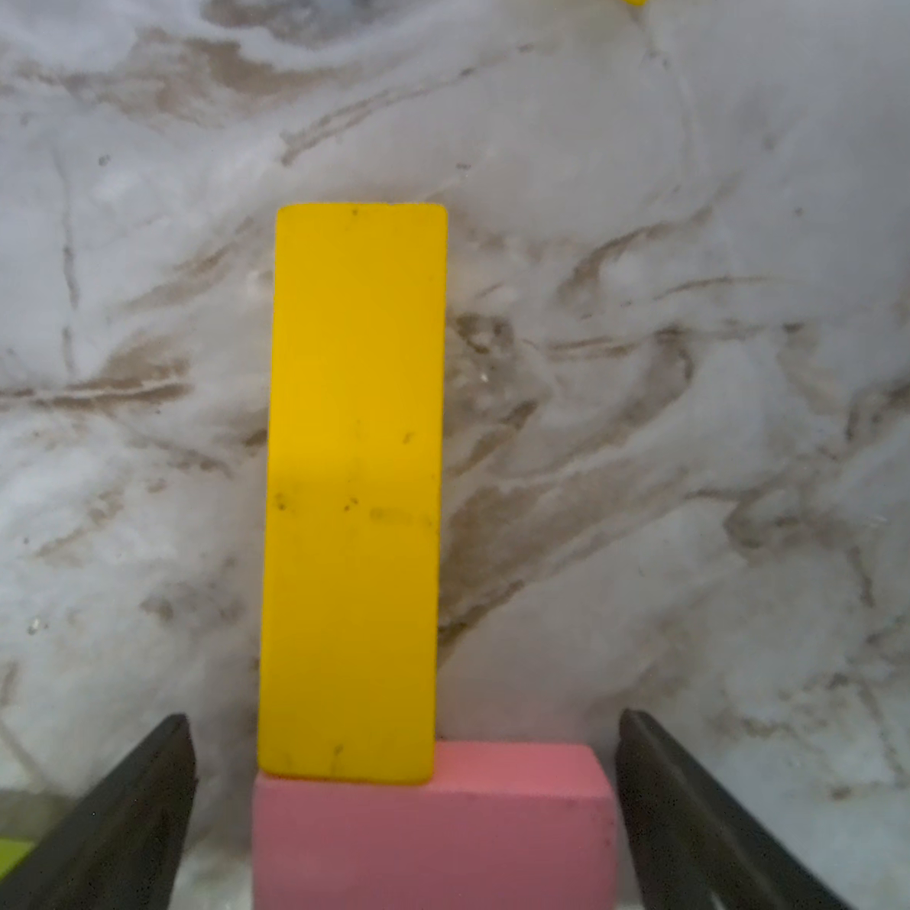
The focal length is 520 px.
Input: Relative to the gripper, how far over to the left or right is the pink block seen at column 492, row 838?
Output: 14 mm right
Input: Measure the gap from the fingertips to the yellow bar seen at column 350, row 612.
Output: around 28 mm
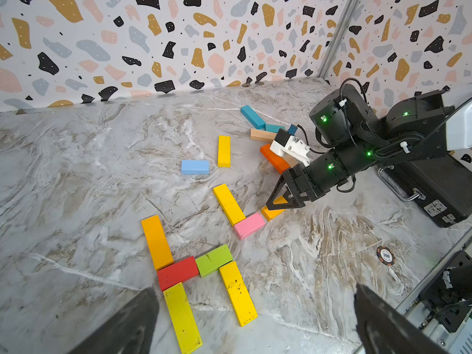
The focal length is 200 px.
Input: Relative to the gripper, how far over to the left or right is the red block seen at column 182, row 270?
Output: 118 mm left
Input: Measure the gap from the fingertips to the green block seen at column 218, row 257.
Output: around 270 mm
